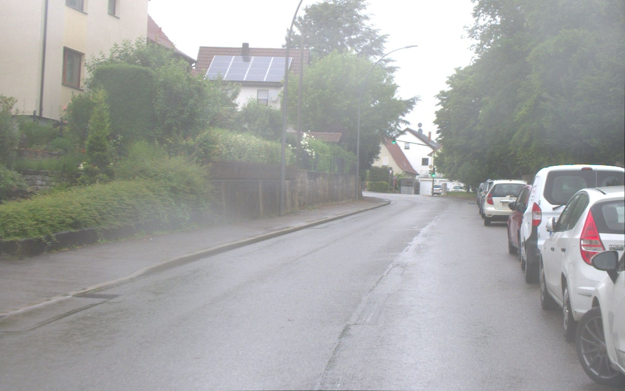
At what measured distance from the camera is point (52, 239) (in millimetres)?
18667

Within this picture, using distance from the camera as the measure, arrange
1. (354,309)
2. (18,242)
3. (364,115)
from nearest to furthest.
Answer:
(354,309) → (18,242) → (364,115)

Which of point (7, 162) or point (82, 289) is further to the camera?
point (7, 162)

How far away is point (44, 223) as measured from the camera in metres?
18.9

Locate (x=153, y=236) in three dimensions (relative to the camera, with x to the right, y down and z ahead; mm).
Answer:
(-3454, 986, 24498)

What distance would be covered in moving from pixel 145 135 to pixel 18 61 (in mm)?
9407

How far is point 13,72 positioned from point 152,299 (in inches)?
1035

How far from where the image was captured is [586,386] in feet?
28.1

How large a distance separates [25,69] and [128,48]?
6332 millimetres

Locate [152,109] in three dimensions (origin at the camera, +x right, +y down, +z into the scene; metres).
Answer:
(-4.45, -2.30, 31.46)

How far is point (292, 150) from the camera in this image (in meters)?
44.0

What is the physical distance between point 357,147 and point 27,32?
119 feet

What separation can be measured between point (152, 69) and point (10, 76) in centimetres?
921

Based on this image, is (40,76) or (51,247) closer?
(51,247)

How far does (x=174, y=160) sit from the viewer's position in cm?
2990

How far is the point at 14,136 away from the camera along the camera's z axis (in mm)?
26628

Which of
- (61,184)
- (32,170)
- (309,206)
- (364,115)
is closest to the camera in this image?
(61,184)

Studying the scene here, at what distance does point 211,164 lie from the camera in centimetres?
3088

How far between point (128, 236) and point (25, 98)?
56.1ft

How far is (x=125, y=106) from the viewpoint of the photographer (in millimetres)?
31554

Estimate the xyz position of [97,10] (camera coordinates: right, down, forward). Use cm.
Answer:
(-796, -671, 4160)

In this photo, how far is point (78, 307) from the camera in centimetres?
1328

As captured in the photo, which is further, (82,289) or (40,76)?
(40,76)
